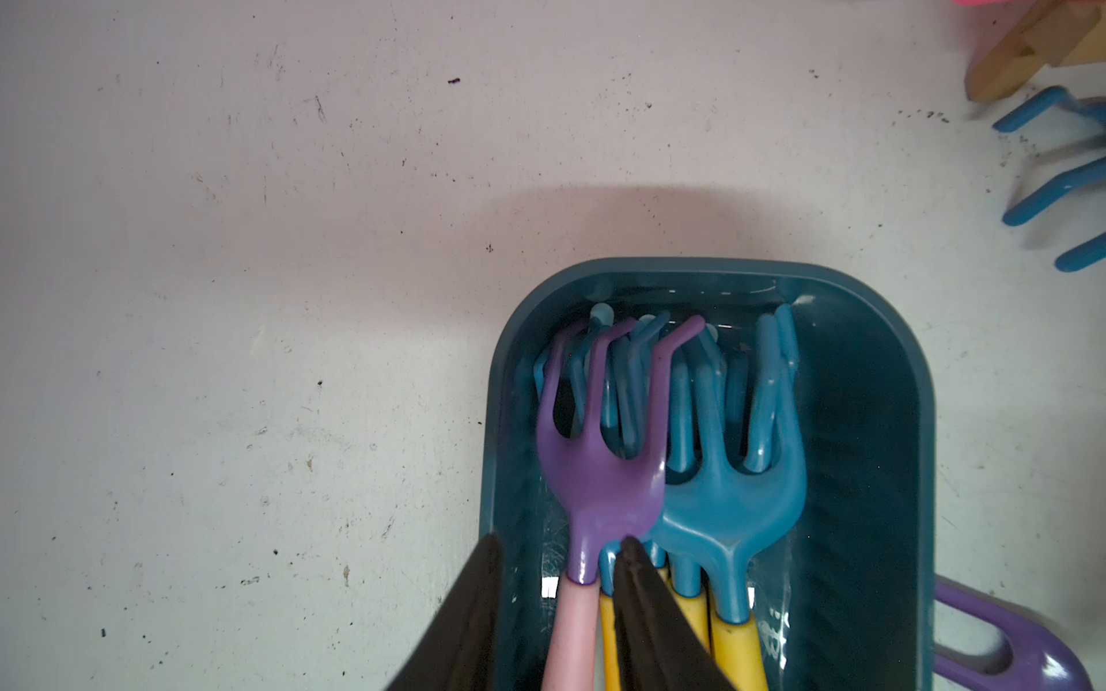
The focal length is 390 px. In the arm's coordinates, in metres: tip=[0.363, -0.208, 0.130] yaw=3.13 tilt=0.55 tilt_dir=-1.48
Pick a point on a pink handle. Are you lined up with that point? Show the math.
Pink handle: at (570, 663)
Going straight down, the gripper lands at: (565, 478)
Error right in the image ≈ 0.002 m
Error up in the image ≈ -0.072 m
Image right, in the arm's axes = (cos(yaw), sin(yaw)) = (cos(3.13), sin(3.13)) = (-1.000, 0.012)
Image up, in the arm's axes = (-sin(yaw), cos(yaw)) = (-0.012, -1.000)
Move = error right × image right + error up × image up = 0.002 × (-1.000, 0.012) + (-0.072) × (-0.012, -1.000) = (-0.001, 0.072) m
New position = tip + move = (0.363, -0.208) + (-0.001, 0.072) = (0.362, -0.136) m
Distance to move = √((-0.001)² + 0.072²) = 0.072 m
Lined up (within 0.02 m)? 0.072 ≥ 0.02, so no
